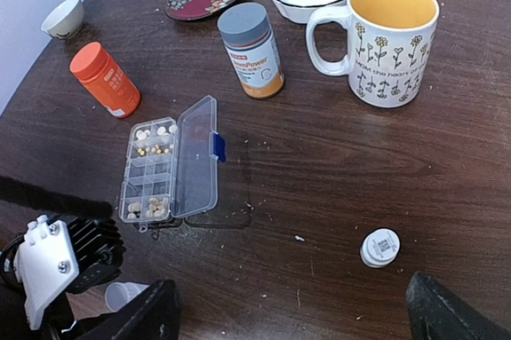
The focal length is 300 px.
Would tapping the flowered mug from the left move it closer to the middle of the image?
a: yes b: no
b: no
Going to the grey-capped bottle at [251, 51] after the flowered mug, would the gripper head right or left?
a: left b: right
a: left
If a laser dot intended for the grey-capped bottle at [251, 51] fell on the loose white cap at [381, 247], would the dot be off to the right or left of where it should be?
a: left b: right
b: right
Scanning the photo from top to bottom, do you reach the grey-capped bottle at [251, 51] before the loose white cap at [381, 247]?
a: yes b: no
a: yes
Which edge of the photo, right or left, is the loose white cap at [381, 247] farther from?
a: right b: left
b: left
